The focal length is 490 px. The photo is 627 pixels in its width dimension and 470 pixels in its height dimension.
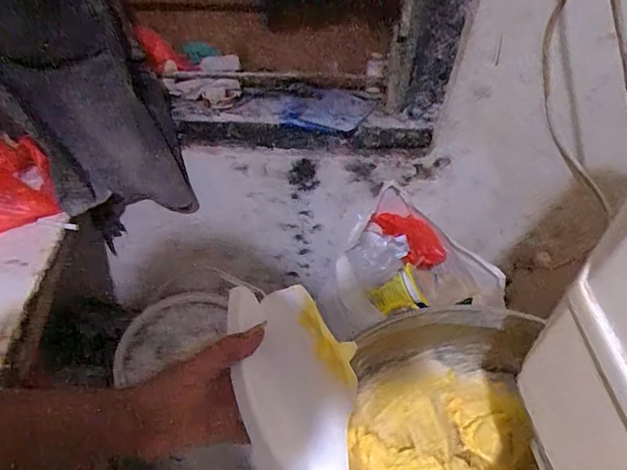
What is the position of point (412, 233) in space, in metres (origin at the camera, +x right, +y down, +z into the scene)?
(0.190, -0.002, 0.945)

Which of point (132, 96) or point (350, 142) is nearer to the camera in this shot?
point (132, 96)

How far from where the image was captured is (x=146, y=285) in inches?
42.37

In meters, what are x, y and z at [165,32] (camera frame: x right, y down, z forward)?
(-0.267, -0.367, 0.893)

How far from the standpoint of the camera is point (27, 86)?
2.361 ft

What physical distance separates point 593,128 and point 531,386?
629mm

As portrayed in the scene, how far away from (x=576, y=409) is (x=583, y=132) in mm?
657

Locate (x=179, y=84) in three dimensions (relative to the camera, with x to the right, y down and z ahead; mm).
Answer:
(-229, -257, 846)

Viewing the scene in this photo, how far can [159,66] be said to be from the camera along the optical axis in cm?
81.8

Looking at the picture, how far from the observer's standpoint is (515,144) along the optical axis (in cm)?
87.5

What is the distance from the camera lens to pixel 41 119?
0.756 m

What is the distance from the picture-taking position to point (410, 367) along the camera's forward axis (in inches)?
26.94

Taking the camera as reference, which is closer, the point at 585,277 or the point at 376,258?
the point at 585,277

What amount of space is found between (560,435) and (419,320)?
9.82 inches

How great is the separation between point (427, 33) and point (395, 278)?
0.388m

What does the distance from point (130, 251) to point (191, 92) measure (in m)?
0.365

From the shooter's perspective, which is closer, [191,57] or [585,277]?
[585,277]

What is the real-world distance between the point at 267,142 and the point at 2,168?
0.424 metres

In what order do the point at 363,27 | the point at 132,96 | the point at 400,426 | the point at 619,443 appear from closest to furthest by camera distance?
the point at 619,443 < the point at 400,426 < the point at 132,96 < the point at 363,27

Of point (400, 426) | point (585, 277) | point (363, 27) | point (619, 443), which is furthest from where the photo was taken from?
point (363, 27)

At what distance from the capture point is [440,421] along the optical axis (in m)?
0.681

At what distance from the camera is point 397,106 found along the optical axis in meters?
0.870

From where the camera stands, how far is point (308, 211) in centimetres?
97.2
